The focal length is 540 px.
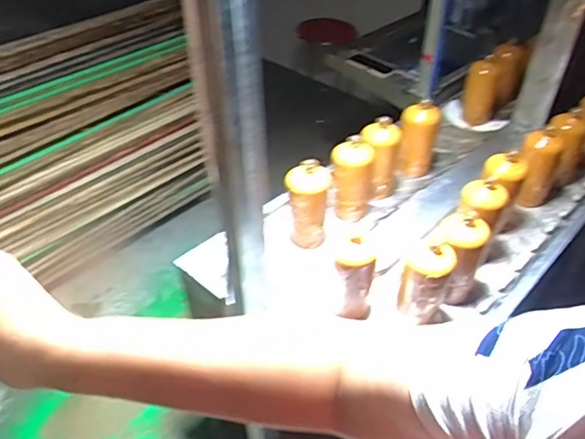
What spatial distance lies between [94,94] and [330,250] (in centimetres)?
91.9

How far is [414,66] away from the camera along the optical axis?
1698 millimetres

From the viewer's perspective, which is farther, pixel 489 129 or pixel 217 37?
pixel 489 129

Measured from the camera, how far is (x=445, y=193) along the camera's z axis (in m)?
1.233

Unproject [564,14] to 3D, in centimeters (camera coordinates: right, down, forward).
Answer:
(66.1, -49.9, 129.8)

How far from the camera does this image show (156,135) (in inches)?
70.73

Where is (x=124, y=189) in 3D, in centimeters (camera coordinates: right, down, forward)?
(-57.1, -10.1, 182.4)

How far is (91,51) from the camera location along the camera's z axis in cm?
153.5

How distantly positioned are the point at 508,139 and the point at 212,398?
1249 millimetres

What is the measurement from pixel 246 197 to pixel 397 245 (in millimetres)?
517

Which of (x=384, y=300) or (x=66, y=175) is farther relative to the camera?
(x=66, y=175)

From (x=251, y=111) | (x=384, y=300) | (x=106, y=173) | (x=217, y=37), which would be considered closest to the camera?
(x=217, y=37)

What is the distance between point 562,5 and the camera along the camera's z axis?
125.9cm

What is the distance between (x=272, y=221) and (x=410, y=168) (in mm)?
368

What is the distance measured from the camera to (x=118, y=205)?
1.822 m

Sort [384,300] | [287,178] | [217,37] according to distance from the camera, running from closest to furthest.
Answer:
[217,37] < [287,178] < [384,300]

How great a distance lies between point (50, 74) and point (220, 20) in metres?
1.157

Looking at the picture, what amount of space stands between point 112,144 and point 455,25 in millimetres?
1297

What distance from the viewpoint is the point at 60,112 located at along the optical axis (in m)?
1.560

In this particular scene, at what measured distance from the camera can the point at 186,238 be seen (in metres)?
1.968

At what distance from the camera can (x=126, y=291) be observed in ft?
6.082

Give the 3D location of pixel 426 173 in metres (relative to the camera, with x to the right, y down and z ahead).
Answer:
(0.324, -0.111, 1.289)

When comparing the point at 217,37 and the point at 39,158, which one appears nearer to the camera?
the point at 217,37
